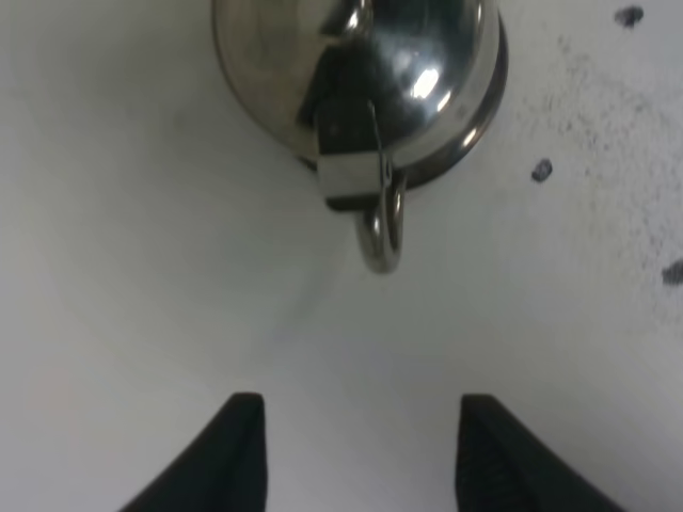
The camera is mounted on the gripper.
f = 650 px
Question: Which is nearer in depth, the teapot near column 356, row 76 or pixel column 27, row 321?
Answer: Going with the teapot near column 356, row 76.

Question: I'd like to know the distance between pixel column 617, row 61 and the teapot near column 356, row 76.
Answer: I'd say 13.0 cm.

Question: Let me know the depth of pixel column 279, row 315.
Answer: Looks like 28.4 cm.

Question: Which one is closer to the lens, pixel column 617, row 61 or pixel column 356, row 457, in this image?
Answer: Pixel column 617, row 61 is in front.

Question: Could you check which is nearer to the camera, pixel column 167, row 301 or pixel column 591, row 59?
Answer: Pixel column 591, row 59, by the look of it.

